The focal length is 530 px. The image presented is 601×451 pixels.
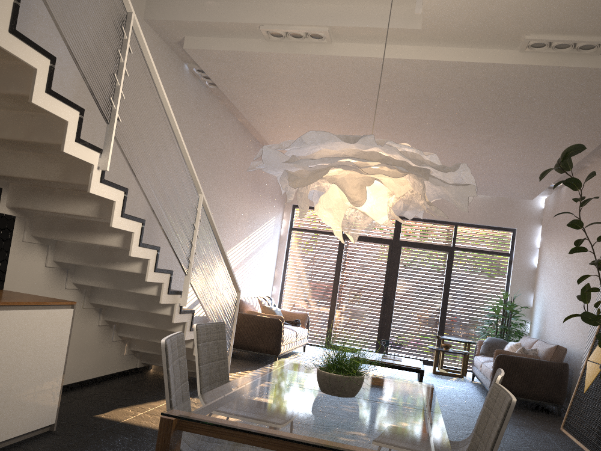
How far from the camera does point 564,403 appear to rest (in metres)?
7.38

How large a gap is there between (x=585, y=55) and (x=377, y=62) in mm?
1781

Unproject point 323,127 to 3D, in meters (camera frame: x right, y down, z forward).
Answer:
(0.32, -1.35, 7.44)

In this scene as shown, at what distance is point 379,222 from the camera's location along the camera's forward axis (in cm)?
256

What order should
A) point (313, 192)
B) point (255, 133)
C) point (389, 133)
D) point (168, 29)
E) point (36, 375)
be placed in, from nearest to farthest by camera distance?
point (313, 192), point (36, 375), point (168, 29), point (389, 133), point (255, 133)

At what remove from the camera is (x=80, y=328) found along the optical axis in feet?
15.6

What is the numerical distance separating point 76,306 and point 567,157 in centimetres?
472

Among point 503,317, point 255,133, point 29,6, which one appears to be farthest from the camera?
point 503,317

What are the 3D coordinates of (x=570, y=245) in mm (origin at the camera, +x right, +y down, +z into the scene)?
(4168, 314, 8234)

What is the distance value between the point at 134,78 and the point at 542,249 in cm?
872

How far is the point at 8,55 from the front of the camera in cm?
271

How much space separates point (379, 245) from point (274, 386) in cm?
874

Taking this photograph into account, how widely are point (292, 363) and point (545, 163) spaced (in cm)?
583

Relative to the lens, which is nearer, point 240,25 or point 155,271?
point 155,271

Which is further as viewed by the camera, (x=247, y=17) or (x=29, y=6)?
(x=247, y=17)

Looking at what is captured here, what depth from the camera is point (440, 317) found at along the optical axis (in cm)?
1056

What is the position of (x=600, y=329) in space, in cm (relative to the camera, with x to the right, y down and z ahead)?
(342, 118, 602)

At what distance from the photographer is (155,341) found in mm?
5235

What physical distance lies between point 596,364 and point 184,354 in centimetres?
503

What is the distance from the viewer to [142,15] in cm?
525

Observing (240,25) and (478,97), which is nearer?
(240,25)

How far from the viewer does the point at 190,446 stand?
2.23m

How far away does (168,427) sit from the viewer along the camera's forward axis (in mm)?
1792
